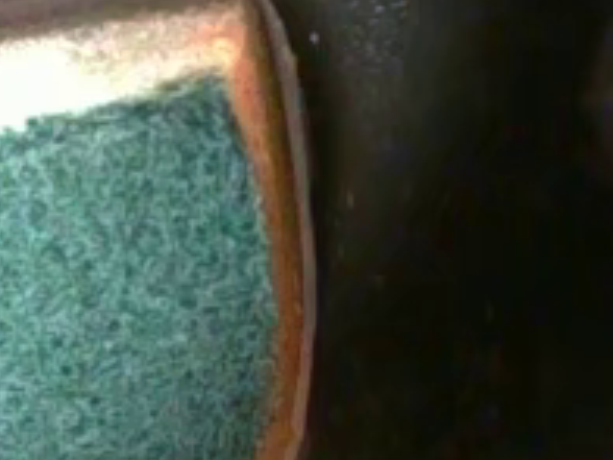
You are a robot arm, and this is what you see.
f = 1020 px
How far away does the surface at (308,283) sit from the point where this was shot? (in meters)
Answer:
0.091 m.
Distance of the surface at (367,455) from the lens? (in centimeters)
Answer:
9.6 cm.
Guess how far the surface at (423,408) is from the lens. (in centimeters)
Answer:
9.4 cm.
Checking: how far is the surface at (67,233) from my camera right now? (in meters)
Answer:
0.074 m.
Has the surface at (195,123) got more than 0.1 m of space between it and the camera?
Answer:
Nope.
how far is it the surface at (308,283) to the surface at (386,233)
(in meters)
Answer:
0.008 m.
